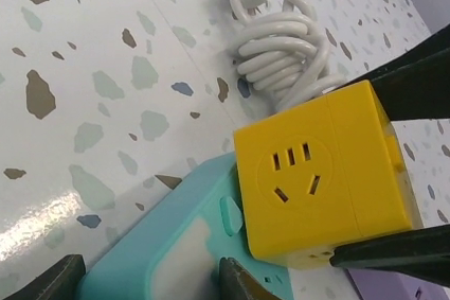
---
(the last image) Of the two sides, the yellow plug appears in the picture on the right.
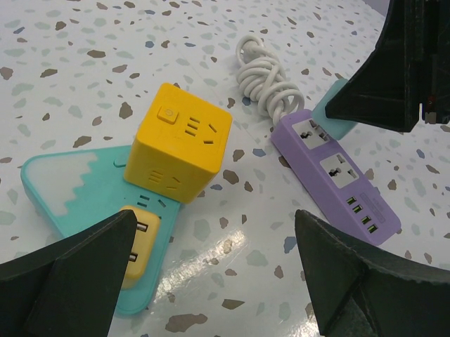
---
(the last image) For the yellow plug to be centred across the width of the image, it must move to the right.
